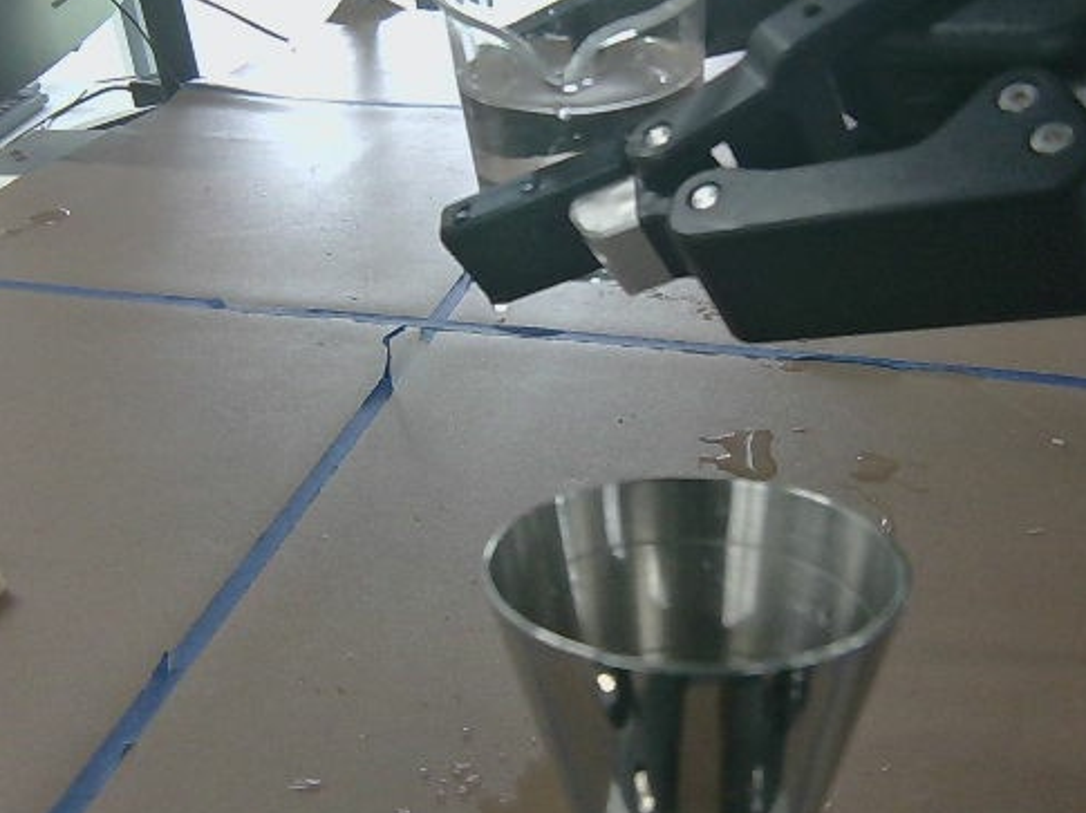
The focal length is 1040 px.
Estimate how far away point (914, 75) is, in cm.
16.1
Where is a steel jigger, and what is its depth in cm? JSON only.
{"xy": [699, 625], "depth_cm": 19.3}
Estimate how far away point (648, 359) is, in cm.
55.2
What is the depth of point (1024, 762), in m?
0.33
